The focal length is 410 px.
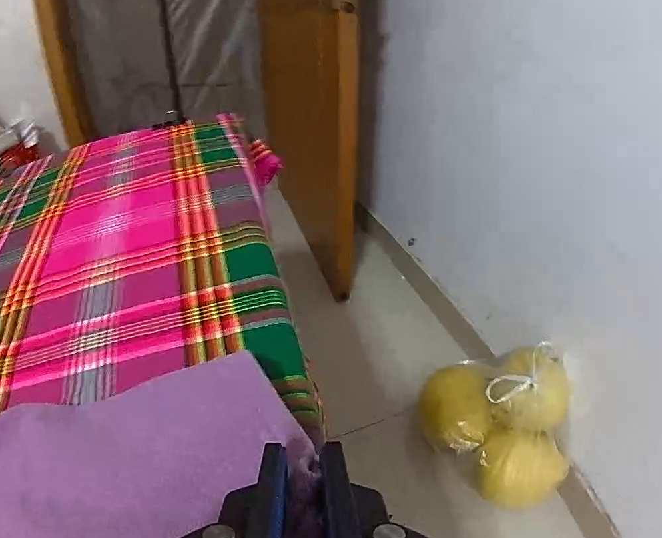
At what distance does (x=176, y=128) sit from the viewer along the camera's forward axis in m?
0.49

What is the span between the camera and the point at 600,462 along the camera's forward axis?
617 millimetres

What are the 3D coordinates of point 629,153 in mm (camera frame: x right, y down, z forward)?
(468, -208, 504)

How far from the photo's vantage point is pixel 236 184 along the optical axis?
34.9 centimetres

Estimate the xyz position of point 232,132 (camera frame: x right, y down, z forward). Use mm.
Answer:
(-114, -169, 466)

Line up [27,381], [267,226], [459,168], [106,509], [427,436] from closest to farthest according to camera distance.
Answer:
[106,509]
[27,381]
[267,226]
[427,436]
[459,168]

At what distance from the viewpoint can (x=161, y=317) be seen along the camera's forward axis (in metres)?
0.22

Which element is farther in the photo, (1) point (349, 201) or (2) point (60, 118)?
(2) point (60, 118)

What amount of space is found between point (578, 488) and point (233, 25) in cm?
203.1

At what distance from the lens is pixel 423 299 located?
3.995 feet

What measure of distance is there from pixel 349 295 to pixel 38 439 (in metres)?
1.12

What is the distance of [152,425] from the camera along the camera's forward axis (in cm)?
14.8

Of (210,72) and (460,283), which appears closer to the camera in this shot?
(460,283)

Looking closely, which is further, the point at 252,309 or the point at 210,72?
the point at 210,72

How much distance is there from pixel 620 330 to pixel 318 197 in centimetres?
87.9

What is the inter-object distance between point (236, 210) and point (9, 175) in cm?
42.5

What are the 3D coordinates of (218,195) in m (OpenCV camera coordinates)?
(-0.093, -0.064, 0.334)

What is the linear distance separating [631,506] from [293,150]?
55.07 inches

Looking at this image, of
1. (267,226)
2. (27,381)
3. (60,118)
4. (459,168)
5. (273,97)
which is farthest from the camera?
(273,97)

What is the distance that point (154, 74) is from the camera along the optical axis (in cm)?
155.1

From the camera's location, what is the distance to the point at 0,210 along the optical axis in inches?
14.23

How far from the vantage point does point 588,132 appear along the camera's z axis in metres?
0.57

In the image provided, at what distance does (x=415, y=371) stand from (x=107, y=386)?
91.9 cm
